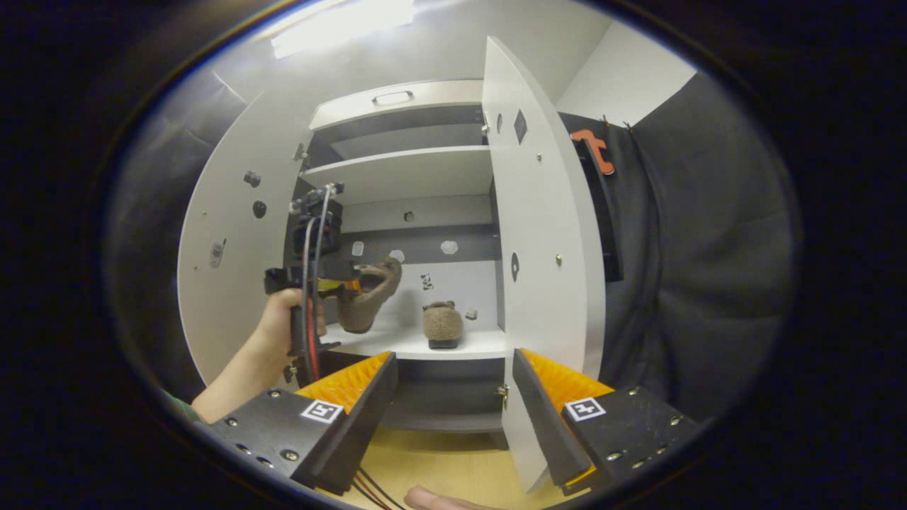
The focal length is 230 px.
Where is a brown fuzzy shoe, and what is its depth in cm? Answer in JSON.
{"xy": [442, 321], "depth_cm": 38.7}
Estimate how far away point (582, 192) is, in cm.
12.8
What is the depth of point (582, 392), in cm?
8.0
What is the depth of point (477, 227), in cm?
68.8
